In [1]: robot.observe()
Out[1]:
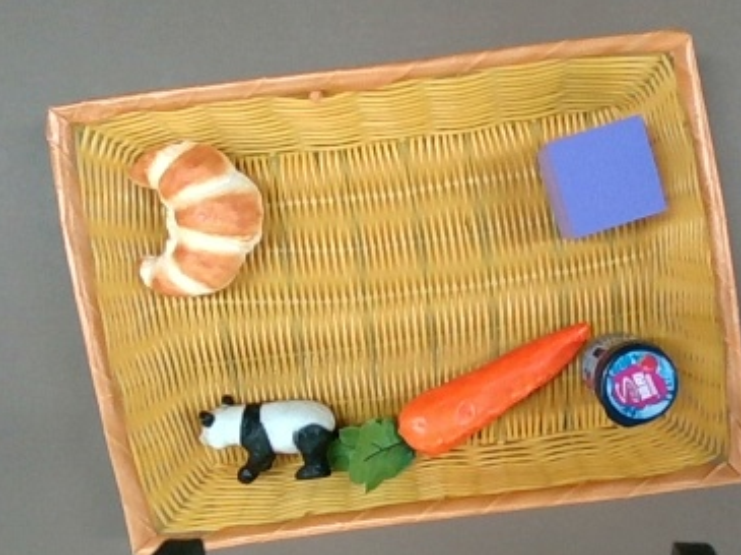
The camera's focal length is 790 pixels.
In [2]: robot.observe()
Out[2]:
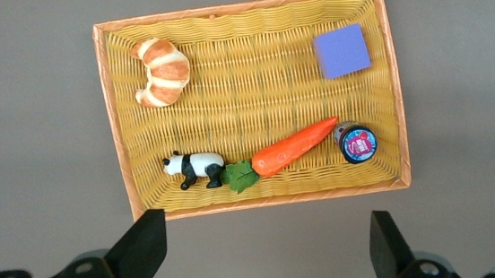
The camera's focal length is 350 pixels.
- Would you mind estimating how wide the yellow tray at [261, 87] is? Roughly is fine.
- Roughly 28 centimeters.
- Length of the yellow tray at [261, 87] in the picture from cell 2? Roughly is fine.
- Roughly 40 centimeters.
